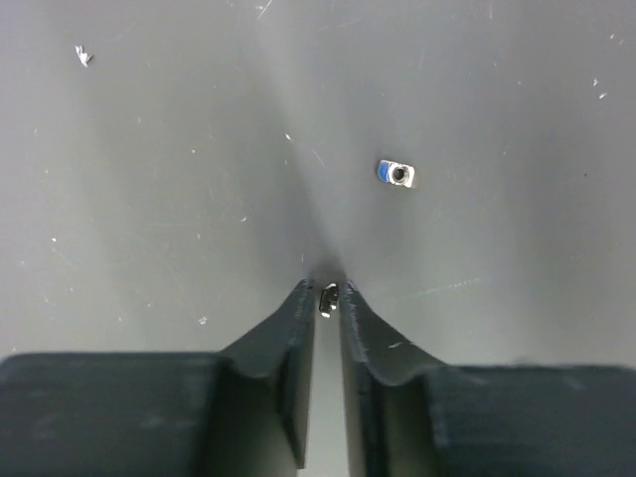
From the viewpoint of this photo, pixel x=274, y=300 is 15.2 centimeters away.
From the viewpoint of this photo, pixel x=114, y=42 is 13.3 centimeters away.
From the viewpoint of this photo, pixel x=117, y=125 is 13.9 centimeters away.
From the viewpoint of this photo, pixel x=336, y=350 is 15.6 centimeters away.
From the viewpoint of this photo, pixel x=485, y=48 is 13.0 centimeters away.
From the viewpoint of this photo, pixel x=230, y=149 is 14.0 centimeters away.
